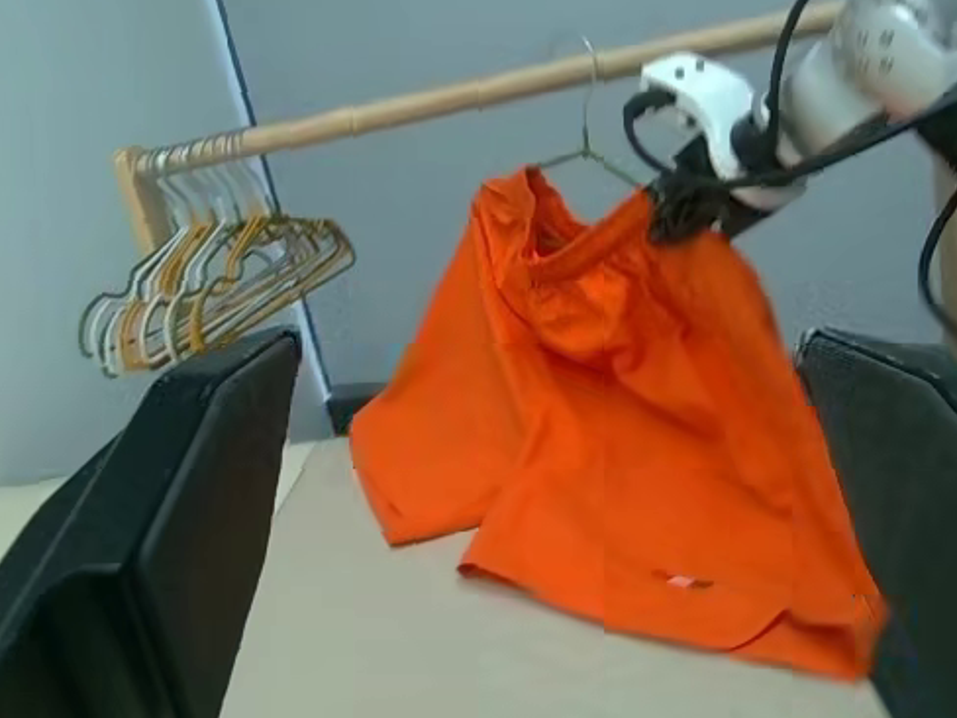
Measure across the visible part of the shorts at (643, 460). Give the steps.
Real span ≈ 24.8 cm
Edge pixels: (582, 617), (729, 244)
Span in the image = √((729 - 582)² + (617 - 244)²) = 401 px
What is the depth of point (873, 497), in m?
0.089
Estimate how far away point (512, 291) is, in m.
0.627
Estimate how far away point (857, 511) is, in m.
0.093
